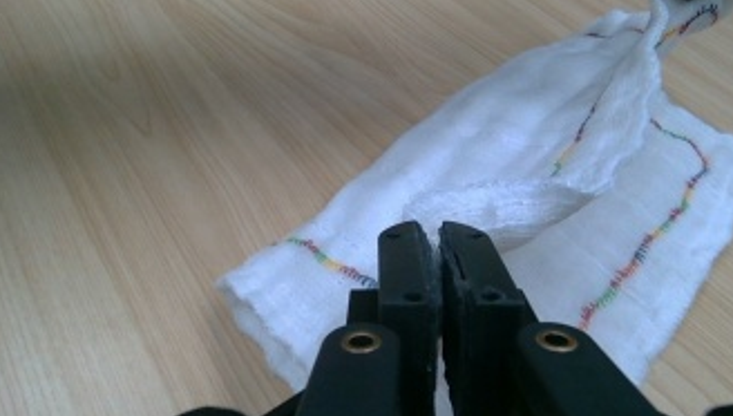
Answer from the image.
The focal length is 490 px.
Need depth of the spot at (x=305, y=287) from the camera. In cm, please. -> I'd say 18.6 cm.
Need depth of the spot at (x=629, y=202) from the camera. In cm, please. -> I'd say 24.2 cm.
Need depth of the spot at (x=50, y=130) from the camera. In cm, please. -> I'd say 24.2 cm.
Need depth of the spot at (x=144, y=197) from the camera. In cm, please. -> I'd say 22.1 cm.
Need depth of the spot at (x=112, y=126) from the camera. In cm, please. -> I'd say 24.7 cm.
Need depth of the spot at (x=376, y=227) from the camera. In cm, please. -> I'd say 20.5 cm.
